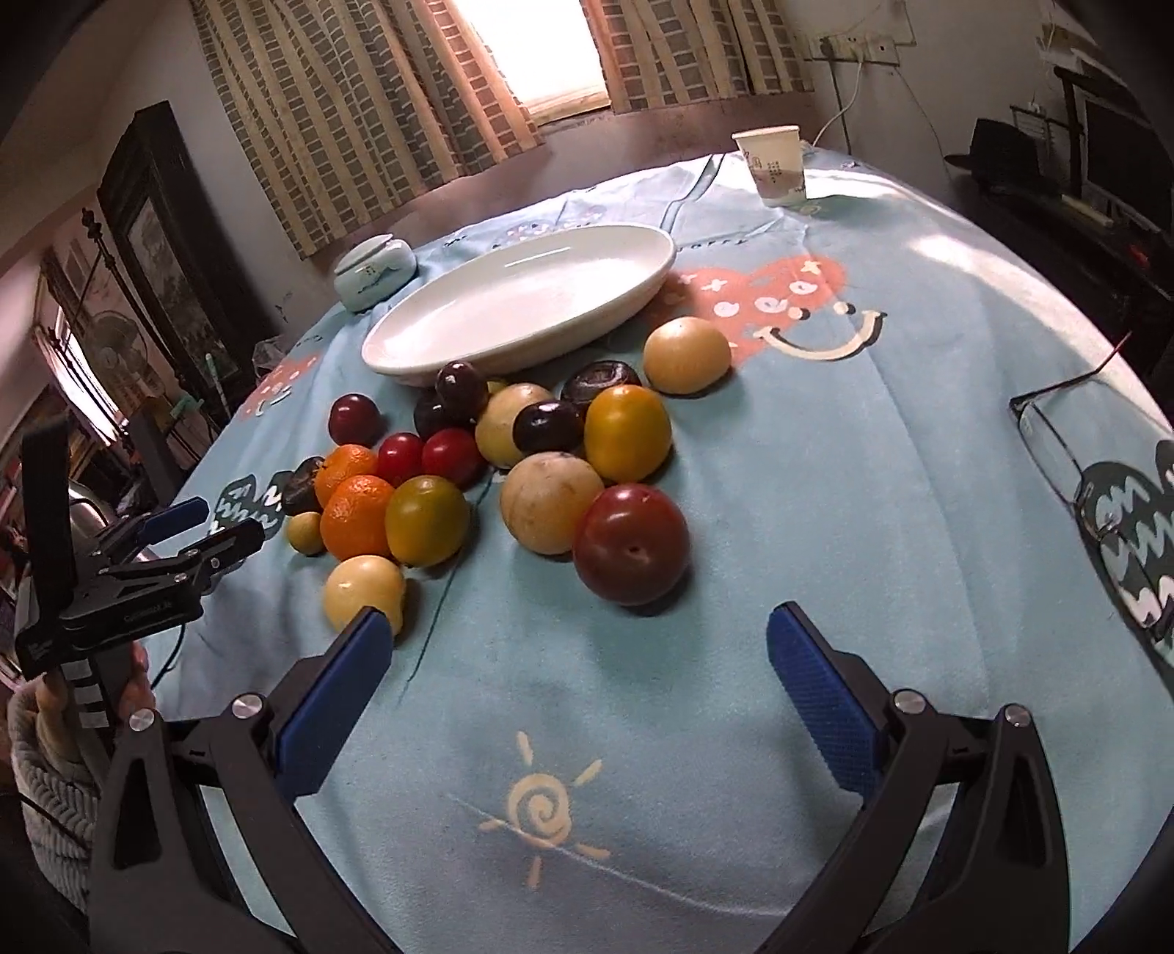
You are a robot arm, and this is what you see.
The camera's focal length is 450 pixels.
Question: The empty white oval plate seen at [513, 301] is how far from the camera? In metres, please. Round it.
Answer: Approximately 0.37m.

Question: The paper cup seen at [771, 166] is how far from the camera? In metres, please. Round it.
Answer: It's about 0.34m away.

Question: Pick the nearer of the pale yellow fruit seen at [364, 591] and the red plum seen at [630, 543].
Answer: Should be the red plum.

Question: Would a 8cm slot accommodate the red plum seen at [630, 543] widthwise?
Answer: yep

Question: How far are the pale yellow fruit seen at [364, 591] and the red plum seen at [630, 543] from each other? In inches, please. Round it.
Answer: About 4in apart.

